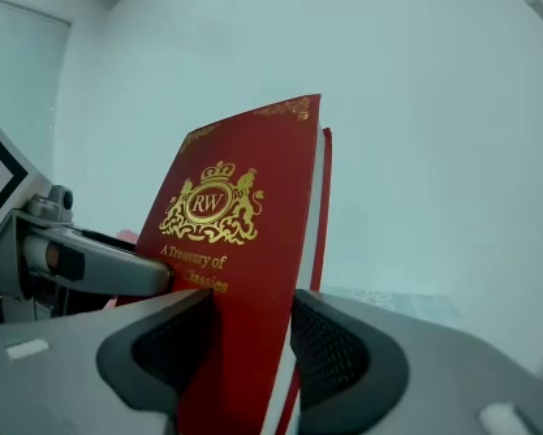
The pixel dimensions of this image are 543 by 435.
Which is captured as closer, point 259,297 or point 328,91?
point 259,297

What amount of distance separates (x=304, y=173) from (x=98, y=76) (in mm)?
1946

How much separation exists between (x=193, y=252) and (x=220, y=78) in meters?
0.850

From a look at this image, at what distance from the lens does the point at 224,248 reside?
124mm

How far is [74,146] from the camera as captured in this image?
1192 mm

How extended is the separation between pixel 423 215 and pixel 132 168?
1414 mm

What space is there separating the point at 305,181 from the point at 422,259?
0.733 meters

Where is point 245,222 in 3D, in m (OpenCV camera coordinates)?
(-0.017, 0.003, 0.125)

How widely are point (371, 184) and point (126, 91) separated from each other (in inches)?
56.28

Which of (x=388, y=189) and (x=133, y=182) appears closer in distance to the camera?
(x=388, y=189)

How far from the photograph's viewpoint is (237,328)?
4.25 inches

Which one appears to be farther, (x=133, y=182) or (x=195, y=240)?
(x=133, y=182)

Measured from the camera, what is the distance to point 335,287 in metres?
0.741

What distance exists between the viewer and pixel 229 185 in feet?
0.451

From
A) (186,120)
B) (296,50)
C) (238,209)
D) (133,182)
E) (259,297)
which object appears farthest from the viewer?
(133,182)

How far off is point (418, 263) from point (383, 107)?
21.75 inches

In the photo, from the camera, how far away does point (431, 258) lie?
0.599 meters

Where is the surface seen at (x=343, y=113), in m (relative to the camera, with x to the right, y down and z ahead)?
(0.250, -0.346, 0.597)

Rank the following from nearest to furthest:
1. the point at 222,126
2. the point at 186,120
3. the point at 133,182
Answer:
the point at 222,126 → the point at 186,120 → the point at 133,182

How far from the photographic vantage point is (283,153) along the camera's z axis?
13.1 centimetres

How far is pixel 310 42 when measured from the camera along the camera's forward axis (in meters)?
0.561

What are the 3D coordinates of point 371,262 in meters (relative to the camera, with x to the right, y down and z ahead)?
(0.362, 0.166, 0.675)

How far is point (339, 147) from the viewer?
627 millimetres
